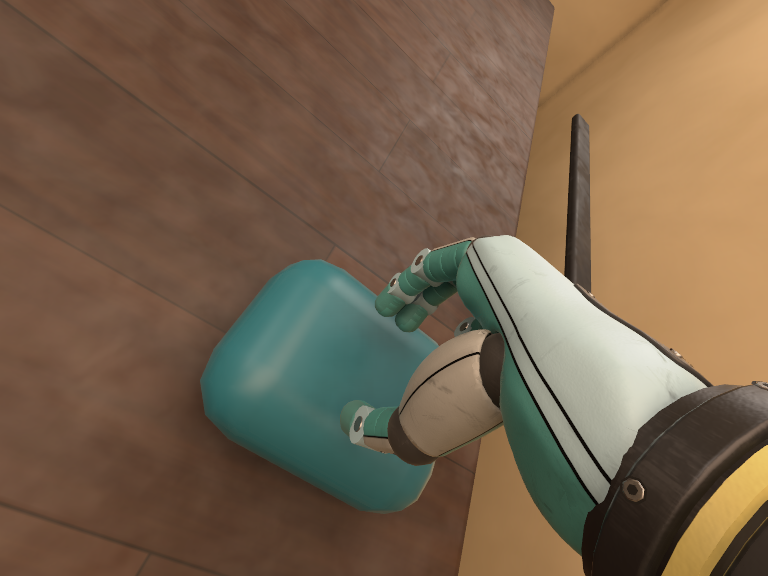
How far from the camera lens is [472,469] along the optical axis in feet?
1.120

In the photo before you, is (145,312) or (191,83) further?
(191,83)

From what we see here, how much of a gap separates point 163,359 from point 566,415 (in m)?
0.249

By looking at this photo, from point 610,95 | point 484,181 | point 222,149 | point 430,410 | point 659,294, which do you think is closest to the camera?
point 430,410

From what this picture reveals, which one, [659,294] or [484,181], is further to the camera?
[659,294]

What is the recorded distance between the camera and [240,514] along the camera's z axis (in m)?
0.224

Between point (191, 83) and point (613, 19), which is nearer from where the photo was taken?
point (191, 83)

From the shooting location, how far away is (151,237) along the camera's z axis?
0.250m

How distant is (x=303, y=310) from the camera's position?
214 mm

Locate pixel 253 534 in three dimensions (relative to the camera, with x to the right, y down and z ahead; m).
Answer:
(-0.088, 0.165, 0.225)

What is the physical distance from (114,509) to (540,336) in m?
0.252

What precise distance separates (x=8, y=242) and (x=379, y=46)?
1.642 ft

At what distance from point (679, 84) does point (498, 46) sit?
2.641ft

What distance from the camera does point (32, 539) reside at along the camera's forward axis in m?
0.173

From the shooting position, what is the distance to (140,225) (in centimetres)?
24.8

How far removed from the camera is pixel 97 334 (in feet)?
0.704

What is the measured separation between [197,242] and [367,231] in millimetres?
168

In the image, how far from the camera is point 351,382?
0.698ft

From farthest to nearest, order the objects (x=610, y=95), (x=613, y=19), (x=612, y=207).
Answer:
1. (x=613, y=19)
2. (x=610, y=95)
3. (x=612, y=207)

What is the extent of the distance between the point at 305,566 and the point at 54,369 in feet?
0.677

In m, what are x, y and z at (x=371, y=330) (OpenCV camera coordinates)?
(-0.009, 0.030, 0.234)

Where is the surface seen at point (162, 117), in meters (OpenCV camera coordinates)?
(-0.188, -0.145, 0.285)

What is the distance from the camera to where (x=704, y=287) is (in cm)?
69.2
